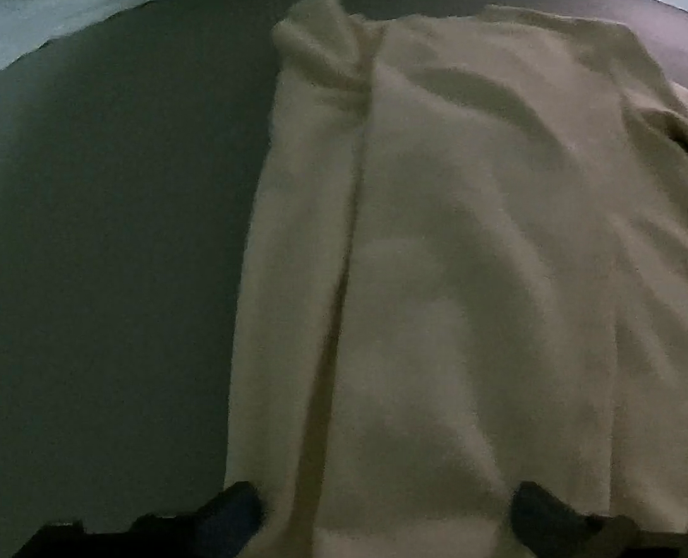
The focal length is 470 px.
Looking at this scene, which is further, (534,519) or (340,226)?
(340,226)

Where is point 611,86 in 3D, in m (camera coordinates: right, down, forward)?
(0.162, -0.131, 0.247)

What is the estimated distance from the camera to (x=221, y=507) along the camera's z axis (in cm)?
10.2

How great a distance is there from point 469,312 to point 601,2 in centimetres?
40.3

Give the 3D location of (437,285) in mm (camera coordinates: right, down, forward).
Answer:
(31, 2, 158)

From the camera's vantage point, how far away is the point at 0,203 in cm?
26.2

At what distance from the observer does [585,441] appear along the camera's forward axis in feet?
0.414

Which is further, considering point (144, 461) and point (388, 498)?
point (144, 461)

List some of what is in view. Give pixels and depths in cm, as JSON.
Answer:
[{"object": "cream long-sleeved garment", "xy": [481, 249], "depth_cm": 16.2}, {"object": "grey table", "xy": [71, 300], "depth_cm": 20.1}]

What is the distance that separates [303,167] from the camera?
0.694ft

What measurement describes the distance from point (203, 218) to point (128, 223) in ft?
0.142

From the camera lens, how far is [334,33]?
0.279 m

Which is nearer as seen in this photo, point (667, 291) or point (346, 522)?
point (346, 522)

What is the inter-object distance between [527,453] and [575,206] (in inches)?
4.14

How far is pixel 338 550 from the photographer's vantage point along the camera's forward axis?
0.390 ft

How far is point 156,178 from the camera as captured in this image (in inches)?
9.42

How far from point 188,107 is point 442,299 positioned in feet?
0.699

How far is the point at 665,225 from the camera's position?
0.187 metres
